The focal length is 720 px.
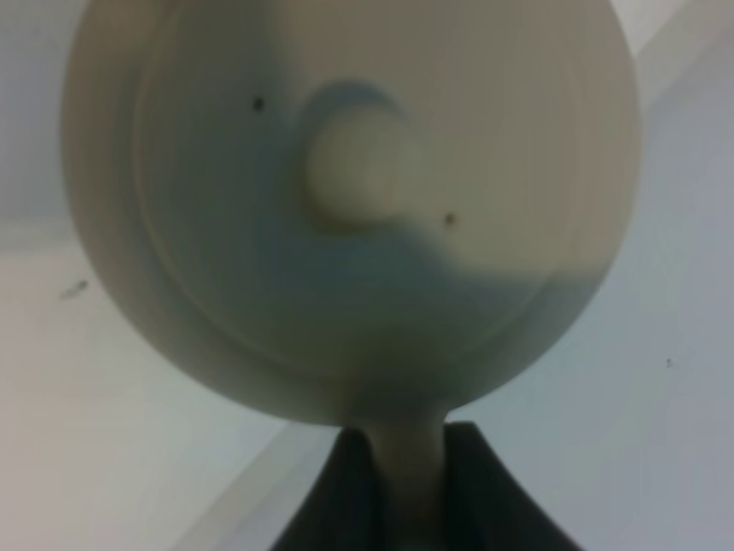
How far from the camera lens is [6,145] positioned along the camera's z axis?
173 mm

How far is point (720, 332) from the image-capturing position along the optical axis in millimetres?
348

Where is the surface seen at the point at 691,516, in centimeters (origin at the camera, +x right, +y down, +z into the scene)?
(16.1, 11.9, 36.3)

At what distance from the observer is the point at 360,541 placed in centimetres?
8.9

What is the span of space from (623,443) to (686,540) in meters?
0.061

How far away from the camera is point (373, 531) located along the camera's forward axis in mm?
100

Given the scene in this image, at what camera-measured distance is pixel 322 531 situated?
8.6 cm

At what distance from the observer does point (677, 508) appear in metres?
0.363

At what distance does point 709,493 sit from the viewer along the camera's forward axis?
362 mm

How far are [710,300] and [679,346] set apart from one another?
0.026m

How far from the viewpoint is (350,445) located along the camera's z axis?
10.7 cm

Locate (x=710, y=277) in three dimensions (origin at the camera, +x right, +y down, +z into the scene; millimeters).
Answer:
(161, 1, 345)

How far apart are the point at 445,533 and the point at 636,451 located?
28.3 cm

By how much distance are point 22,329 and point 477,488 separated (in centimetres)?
16.7
